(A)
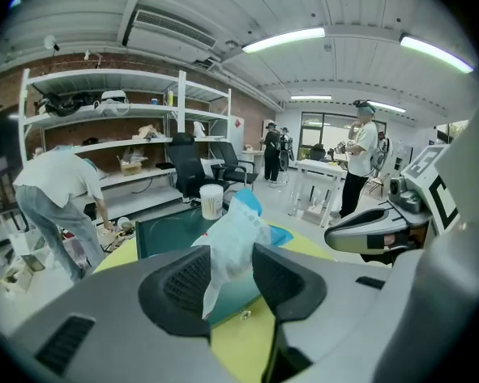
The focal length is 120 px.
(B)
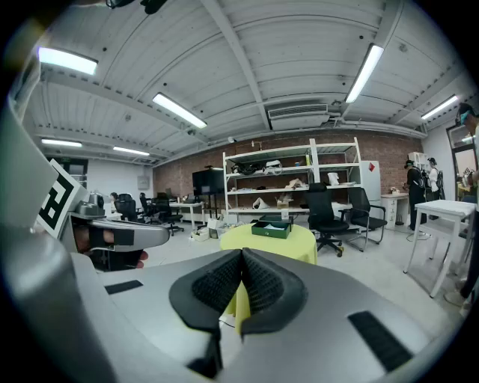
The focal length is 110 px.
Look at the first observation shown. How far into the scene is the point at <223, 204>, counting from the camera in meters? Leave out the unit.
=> 0.37
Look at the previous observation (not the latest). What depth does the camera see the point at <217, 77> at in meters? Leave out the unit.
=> 2.30
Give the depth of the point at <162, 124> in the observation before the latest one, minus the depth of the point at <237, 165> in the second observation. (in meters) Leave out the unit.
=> -0.91
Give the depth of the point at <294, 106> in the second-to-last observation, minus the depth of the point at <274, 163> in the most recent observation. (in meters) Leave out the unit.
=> 2.72
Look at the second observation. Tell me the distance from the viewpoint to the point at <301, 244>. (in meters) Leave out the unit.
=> 0.57
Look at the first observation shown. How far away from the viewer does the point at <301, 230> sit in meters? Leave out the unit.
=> 1.64
